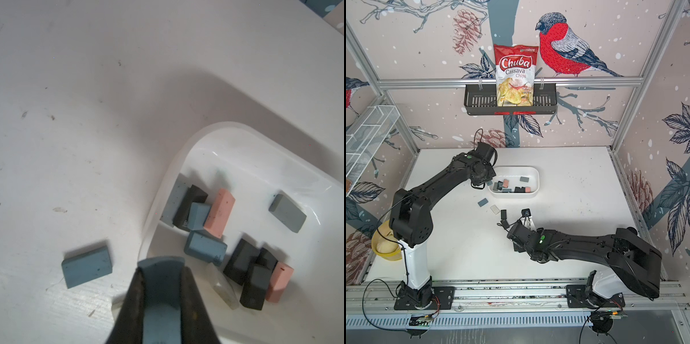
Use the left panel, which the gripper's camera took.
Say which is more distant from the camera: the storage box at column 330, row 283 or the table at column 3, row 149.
My answer is the storage box.

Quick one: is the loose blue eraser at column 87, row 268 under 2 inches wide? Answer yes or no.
Yes.

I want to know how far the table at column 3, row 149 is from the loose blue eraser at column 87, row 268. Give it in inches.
Close to 5.3 inches.

